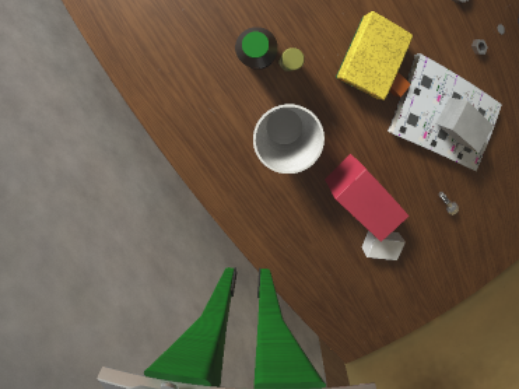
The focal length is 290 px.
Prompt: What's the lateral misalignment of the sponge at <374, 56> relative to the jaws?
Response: Right 154 mm.

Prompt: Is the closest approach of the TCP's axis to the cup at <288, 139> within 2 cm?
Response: No.

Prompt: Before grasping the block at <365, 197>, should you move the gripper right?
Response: Yes.

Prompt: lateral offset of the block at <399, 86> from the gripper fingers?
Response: Right 202 mm.

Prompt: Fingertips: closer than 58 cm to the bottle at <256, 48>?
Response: Yes.

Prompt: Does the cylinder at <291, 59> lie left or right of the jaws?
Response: Right.

